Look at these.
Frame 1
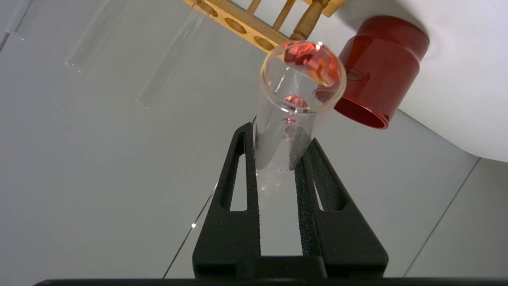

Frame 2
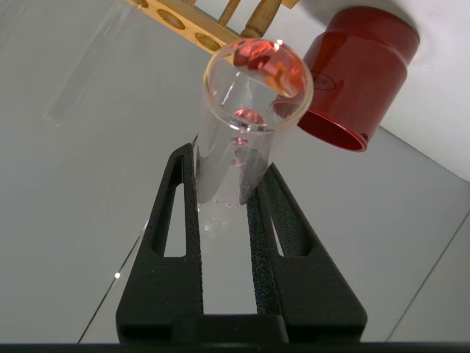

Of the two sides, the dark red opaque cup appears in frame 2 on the right.
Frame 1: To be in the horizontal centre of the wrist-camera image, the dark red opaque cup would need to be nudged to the left.
